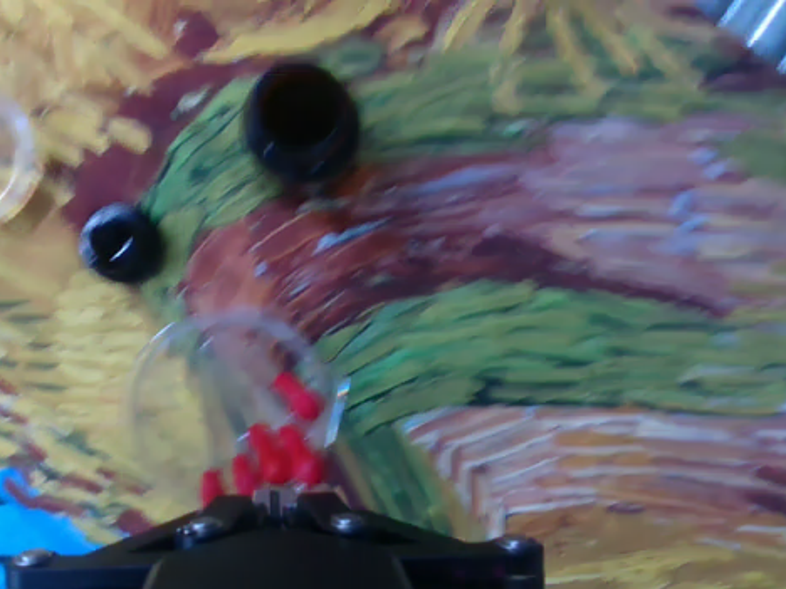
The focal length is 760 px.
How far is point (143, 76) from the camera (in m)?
0.41
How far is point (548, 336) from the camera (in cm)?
40.8
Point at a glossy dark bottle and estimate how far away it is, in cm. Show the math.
Location: (301, 116)
Opposite edges: (301, 64), (301, 183)
Apparent size = 183 - 64 = 119 px
True size ≈ 5.4 cm
Depth = focal length * true size / apparent size = 760 * 5.4 / 119 = 34.5 cm
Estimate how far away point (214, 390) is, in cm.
41.5
